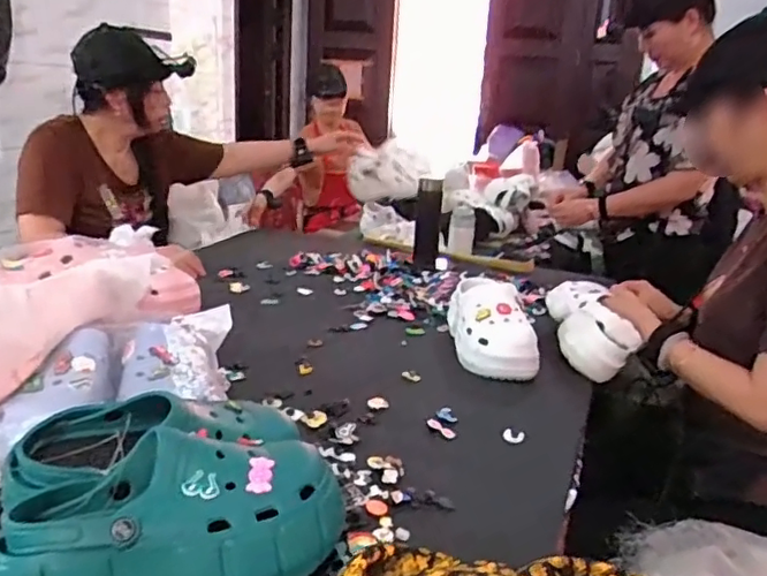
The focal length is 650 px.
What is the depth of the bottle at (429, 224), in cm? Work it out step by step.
Opposite edges: (431, 178), (423, 270)
Actual size ~ 24.7 cm
Apparent size = sqrt((431 - 423)**2 + (270 - 178)**2) = 92 px
Depth = focal length * actual size / apparent size = 650 * 24.7 / 92 = 174.5 cm
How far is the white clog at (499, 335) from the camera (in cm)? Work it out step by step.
Opposite edges: (493, 280), (493, 379)
Actual size ~ 16.6 cm
Apparent size = 379 - 280 = 99 px
Depth = focal length * actual size / apparent size = 650 * 16.6 / 99 = 109.0 cm
